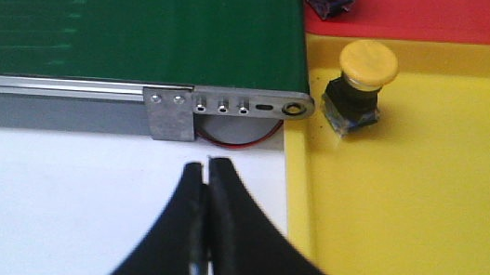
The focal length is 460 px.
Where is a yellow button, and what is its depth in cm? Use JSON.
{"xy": [368, 63], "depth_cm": 30.4}
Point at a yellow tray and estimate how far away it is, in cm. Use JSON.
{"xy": [397, 202], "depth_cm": 32.6}
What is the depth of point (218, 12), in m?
0.342
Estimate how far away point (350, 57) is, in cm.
30.8
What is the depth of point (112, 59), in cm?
31.4
